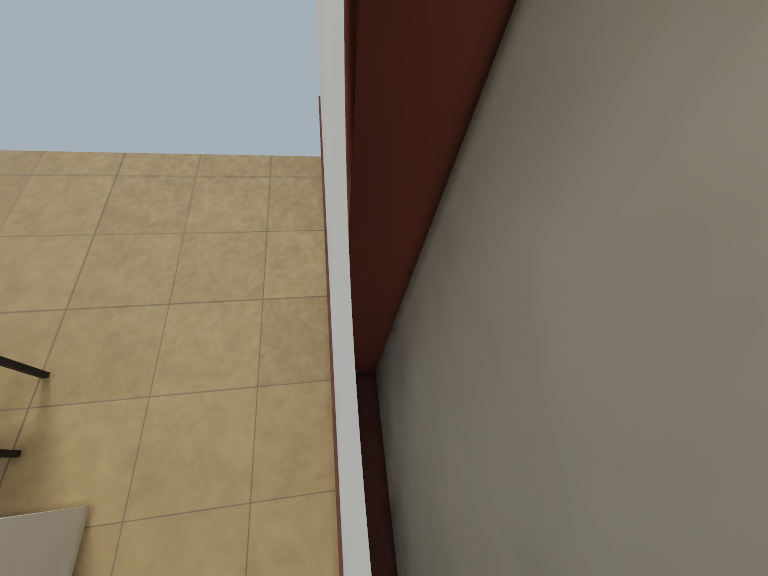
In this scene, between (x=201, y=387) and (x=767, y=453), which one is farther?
(x=201, y=387)

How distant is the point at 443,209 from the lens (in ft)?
2.301

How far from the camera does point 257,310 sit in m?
2.403

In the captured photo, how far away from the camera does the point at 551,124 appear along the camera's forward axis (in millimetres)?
359

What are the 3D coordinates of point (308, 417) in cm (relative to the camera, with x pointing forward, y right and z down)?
(209.2, -48.8, 83.6)

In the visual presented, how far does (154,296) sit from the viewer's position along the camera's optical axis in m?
2.358

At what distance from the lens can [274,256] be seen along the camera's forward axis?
264.6 centimetres

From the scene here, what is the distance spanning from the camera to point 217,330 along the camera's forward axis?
2.294 m

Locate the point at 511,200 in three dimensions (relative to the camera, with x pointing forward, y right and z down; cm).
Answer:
(44.4, 17.5, -12.0)

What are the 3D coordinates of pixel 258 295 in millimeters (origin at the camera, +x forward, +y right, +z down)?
(2462, -954, 57)

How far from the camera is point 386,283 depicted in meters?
1.020

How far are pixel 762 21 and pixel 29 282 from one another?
345.2 centimetres

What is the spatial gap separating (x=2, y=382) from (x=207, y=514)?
1524 mm

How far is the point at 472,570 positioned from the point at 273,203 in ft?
9.439

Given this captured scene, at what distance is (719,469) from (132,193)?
3.619 meters

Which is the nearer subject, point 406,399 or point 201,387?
point 406,399

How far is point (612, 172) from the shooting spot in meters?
0.286

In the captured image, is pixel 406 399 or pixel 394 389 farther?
pixel 394 389

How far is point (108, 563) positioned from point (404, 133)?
2455 mm

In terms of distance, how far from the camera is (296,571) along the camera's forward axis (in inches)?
67.73

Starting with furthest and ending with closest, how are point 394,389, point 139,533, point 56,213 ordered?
point 56,213 > point 139,533 > point 394,389

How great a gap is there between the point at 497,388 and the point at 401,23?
1.737 feet

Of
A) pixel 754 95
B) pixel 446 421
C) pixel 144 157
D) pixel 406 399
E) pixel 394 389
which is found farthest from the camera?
pixel 144 157
